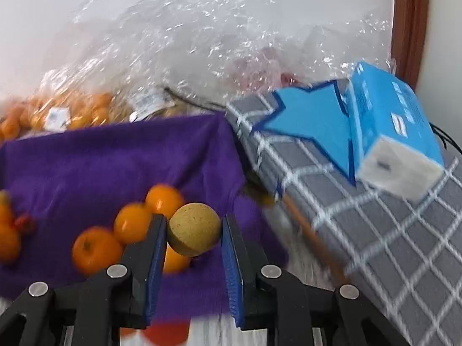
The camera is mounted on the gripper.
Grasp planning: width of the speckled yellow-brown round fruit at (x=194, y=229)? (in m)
It's about 0.026 metres across.
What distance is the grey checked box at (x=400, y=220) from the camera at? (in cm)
Roughly 17.1 centimetres.
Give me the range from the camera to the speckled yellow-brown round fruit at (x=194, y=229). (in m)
Its depth is about 0.110 metres.
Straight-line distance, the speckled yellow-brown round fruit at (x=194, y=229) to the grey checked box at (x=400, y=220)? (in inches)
Roughly 7.6 inches in a straight line.
